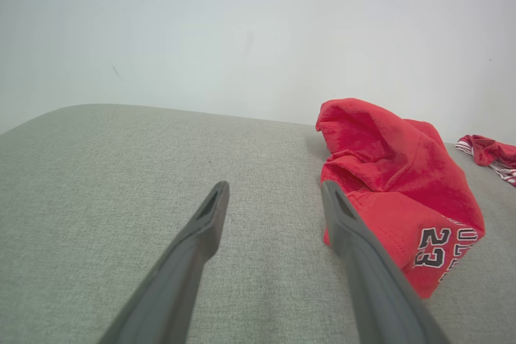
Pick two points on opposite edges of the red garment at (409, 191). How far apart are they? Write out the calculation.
Physical size ≈ 20.3 cm
Edge pixels: (331, 101), (464, 254)
Size in pixels = √((464 − 331)² + (254 − 101)²) = 203 px
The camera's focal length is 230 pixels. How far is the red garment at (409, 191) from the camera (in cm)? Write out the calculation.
Depth = focal length × physical size ÷ size in pixels = 230 × 20.3 ÷ 203 = 23.0 cm
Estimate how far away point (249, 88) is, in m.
0.568
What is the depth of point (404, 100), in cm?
60.9
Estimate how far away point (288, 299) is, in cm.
16.6
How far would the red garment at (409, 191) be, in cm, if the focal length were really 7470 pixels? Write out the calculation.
Depth = focal length × physical size ÷ size in pixels = 7470 × 20.3 ÷ 203 = 747.0 cm
